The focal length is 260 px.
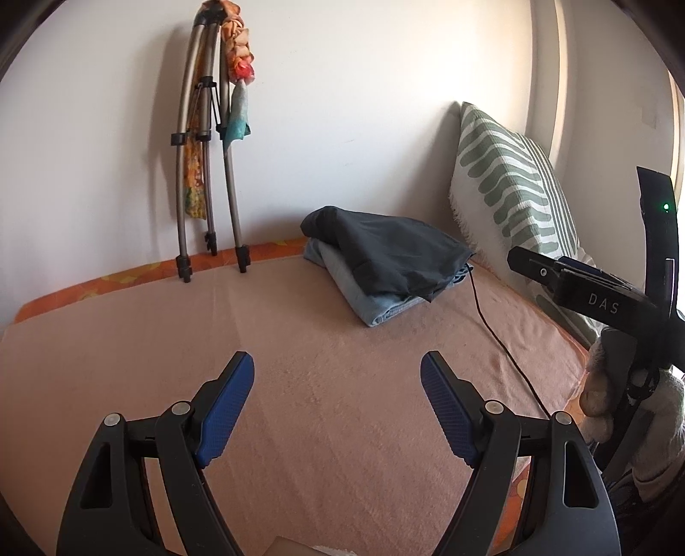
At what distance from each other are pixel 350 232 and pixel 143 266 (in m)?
0.43

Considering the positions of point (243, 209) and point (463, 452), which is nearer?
point (463, 452)

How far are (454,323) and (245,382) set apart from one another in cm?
38.3

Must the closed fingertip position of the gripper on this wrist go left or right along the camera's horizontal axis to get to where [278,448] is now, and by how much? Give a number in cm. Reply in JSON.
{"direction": "left", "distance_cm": 5.7}

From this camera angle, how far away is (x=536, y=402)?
268mm

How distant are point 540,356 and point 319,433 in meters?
0.38

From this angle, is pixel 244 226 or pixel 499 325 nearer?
pixel 499 325

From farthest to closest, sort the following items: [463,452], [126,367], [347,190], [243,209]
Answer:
[347,190]
[243,209]
[126,367]
[463,452]

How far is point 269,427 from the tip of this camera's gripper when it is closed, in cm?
16.2

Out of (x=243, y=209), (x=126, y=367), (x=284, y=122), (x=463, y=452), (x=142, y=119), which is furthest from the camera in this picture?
(x=243, y=209)

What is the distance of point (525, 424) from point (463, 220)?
28.47 inches

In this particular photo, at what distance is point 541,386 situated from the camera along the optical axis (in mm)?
289

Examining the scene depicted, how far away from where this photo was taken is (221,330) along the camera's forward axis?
13.03 inches

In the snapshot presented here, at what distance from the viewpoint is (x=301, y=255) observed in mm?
518

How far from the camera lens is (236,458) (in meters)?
0.20

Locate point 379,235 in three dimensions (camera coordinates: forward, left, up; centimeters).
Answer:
(49.4, -8.0, 9.5)

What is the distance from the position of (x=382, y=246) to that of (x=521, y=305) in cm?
34.2

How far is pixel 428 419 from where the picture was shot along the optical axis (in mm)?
255

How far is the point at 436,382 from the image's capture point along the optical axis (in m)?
0.09

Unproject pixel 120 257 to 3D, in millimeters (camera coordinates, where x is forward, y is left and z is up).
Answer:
(403, 450, 57)

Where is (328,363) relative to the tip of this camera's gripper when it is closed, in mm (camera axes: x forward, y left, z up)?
(179, 12, -60)

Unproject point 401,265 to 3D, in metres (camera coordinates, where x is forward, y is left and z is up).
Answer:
(0.413, -0.101, 0.031)

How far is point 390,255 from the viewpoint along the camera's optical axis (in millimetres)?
435

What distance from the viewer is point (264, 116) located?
41.3 cm

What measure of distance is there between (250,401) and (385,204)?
1.962ft

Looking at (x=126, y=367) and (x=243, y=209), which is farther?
(x=243, y=209)

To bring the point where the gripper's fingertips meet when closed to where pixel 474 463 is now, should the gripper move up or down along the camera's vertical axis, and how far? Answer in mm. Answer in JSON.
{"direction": "down", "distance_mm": 18}
